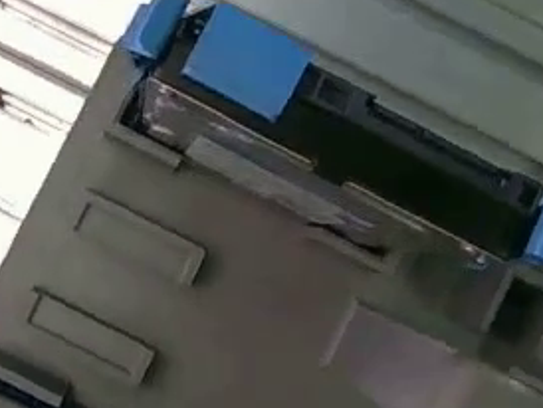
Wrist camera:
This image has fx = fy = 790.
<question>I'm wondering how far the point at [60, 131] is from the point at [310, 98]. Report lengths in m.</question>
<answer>0.172</answer>
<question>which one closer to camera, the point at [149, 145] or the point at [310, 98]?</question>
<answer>point at [310, 98]</answer>
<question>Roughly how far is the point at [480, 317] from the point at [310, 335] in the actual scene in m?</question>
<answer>0.067</answer>
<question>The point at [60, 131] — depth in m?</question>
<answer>0.330</answer>
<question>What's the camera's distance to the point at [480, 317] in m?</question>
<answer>0.311</answer>
